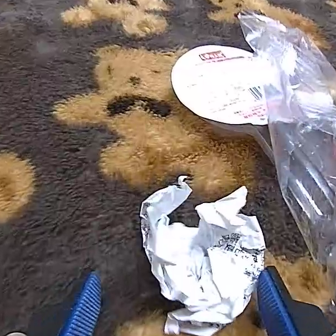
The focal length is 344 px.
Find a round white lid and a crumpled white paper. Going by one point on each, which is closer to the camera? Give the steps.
Round white lid: pixel (220, 86), depth ≈ 18.4 cm
Crumpled white paper: pixel (202, 261), depth ≈ 12.5 cm
Compare the depths: 12.5 < 18.4
Closer: crumpled white paper
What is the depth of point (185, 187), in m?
0.157
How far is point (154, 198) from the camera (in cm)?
14.5
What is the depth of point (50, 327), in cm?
8.1
